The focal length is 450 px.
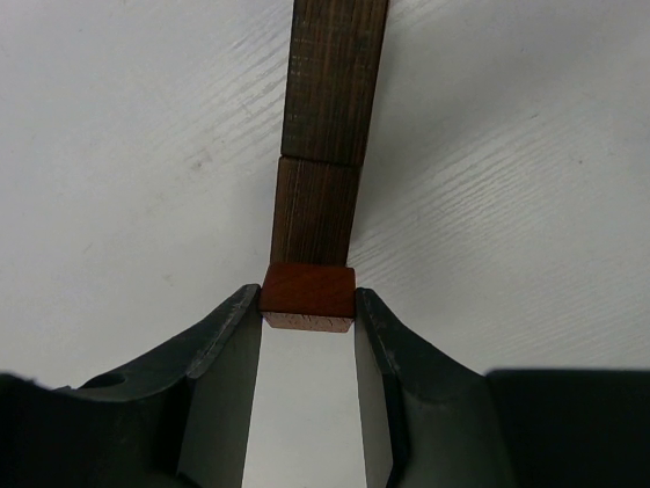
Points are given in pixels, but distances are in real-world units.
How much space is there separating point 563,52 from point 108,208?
199 mm

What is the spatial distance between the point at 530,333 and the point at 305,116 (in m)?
0.14

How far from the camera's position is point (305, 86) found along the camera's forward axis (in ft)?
0.49

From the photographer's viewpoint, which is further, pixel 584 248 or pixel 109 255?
pixel 109 255

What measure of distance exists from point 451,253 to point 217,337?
126 mm

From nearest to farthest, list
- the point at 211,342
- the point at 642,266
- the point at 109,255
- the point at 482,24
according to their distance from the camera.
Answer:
the point at 211,342
the point at 482,24
the point at 642,266
the point at 109,255

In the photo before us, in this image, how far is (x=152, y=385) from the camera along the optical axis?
0.231ft

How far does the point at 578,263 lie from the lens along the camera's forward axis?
190mm

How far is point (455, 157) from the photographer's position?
0.18 m

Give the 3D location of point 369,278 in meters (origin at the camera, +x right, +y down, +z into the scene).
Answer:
(0.020, 0.016, 0.206)

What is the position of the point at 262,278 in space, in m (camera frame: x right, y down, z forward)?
(-0.029, 0.016, 0.213)

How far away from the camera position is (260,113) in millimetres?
184

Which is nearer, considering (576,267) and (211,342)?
(211,342)

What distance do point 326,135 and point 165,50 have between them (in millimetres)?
79

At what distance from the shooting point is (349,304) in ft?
0.47

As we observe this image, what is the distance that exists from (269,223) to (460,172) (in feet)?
0.28

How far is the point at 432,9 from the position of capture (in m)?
0.16

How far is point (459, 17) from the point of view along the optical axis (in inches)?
6.38

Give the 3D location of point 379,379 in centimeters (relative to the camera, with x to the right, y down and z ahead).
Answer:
(1.0, 2.5, 8.3)

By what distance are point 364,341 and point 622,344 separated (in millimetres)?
155

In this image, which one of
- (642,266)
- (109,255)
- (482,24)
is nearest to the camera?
(482,24)

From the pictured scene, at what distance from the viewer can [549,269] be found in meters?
0.19

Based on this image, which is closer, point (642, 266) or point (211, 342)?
point (211, 342)
